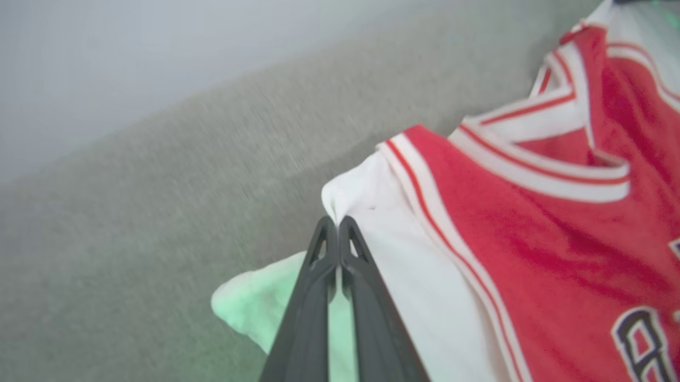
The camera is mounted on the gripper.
distance from camera to the point at (116, 341)?
Options: 16 inches | 9 inches | 5 inches

5 inches

Work out how far the point at (216, 333) is from the camera's viewpoint.
Options: 9 inches | 6 inches

6 inches

Give the depth of the point at (231, 270) relative to the camera.
Options: 45 inches | 6 inches | 23 inches | 12 inches

6 inches

Compute the norm of the vector from the point at (116, 341) to the point at (254, 255).
Options: 3 inches | 5 inches

3 inches

Estimate, in the real 3D scene, the distance from the point at (231, 270) to the point at (118, 252).
Options: 1 inch | 3 inches

3 inches

Along the viewing direction, how far away is the point at (254, 255)?
Options: 12 inches | 3 inches | 2 inches | 6 inches

6 inches

How far back from the lens is the point at (91, 283)?
Options: 6 inches | 10 inches | 17 inches

6 inches

